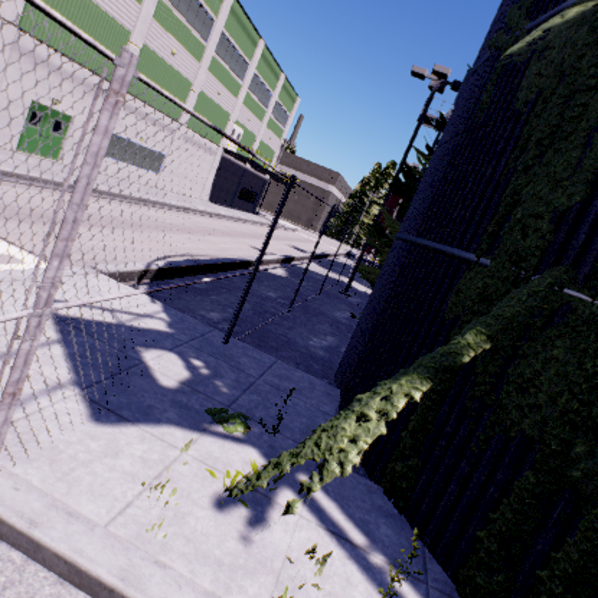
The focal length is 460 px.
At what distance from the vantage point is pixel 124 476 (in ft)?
12.7

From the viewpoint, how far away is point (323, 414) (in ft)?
22.1

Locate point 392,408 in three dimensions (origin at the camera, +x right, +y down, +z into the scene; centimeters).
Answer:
(75, 87, 378)

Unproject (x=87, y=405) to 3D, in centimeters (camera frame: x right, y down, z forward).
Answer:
(-208, 103, 457)

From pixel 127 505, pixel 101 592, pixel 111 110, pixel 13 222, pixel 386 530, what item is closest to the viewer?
pixel 111 110

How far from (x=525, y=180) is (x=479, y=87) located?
2.84 metres

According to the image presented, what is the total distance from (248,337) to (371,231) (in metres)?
10.1

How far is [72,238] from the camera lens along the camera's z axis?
2.86 m

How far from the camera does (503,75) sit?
20.0 feet

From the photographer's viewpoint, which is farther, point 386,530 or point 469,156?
point 469,156

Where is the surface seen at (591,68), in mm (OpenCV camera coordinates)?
(2869, -2275, 4422)

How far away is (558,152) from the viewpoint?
4.45 m

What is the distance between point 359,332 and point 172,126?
29.4 meters

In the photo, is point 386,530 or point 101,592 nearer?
point 101,592

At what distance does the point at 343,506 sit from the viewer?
4.77 meters

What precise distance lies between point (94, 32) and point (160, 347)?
75.0 ft

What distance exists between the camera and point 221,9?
31.6 meters

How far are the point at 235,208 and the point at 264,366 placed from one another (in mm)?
45444

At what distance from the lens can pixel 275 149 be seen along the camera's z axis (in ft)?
183

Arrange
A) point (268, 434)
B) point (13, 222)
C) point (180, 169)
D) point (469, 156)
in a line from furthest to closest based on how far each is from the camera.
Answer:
point (180, 169) → point (13, 222) → point (469, 156) → point (268, 434)

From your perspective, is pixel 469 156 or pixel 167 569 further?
pixel 469 156

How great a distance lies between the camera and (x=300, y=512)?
14.4 ft

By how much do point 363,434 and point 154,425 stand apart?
7.28 ft
